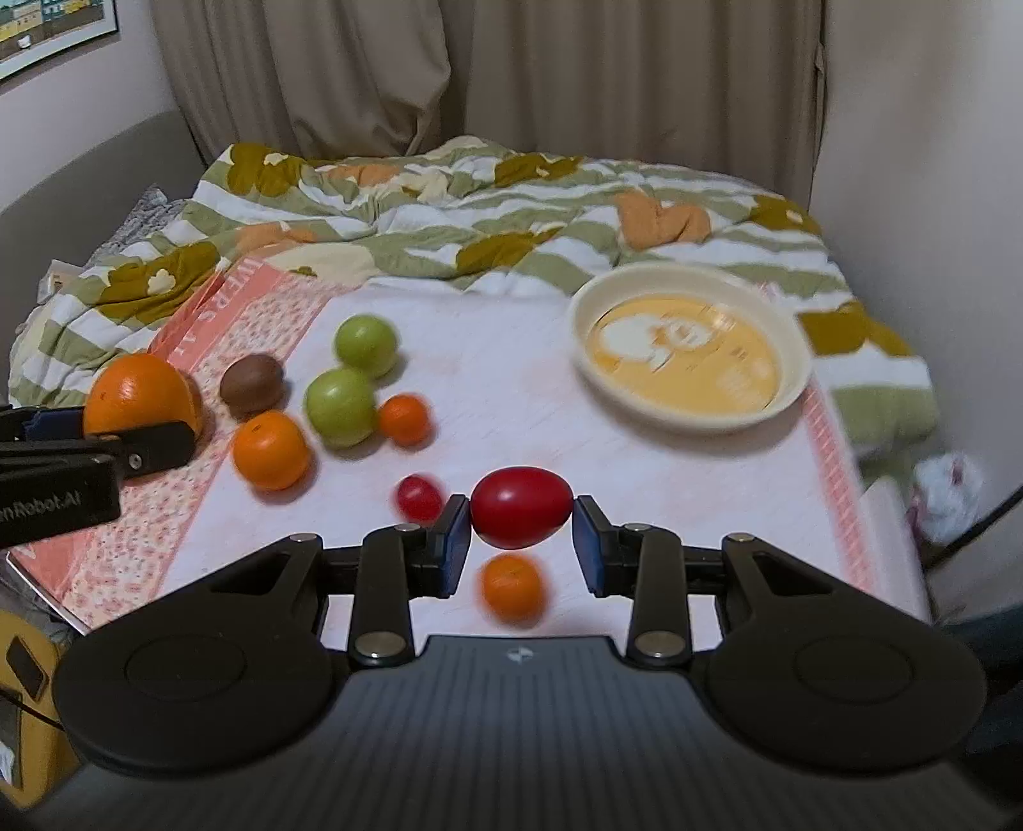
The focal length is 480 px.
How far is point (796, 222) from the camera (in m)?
0.964
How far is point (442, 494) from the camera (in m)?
0.285
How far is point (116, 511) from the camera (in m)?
0.098
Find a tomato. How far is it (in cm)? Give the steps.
Position in the image: (520, 506)
Edge pixels: (521, 466), (521, 548)
Size in the image = 548 - 466 = 82 px
Real size ≈ 2.4 cm
Distance = focal length * real size / size in the image = 480 * 2.4 / 82 = 14.0 cm
